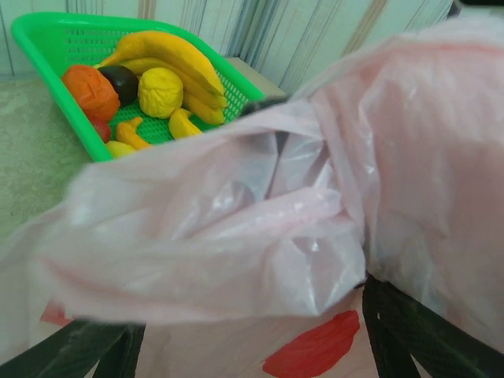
The yellow fruit located at (160, 86) is approximately 6.2 centimetres in width.
Looking through the camera, the green basket is about 41.2 centimetres away.
